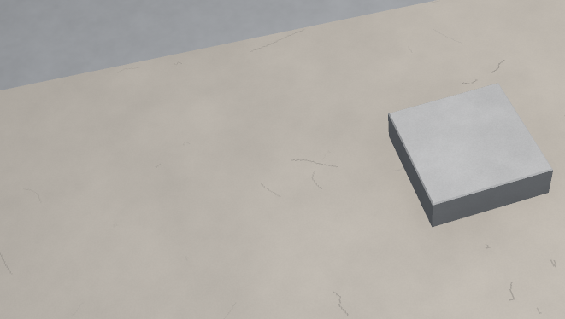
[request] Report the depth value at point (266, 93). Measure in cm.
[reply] 56.5 cm
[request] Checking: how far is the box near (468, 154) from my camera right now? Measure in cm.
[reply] 48.0 cm
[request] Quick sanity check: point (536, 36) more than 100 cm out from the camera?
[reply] nope
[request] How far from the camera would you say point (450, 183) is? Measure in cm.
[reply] 46.9 cm
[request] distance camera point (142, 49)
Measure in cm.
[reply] 152.9 cm
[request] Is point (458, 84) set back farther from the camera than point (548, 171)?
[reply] yep
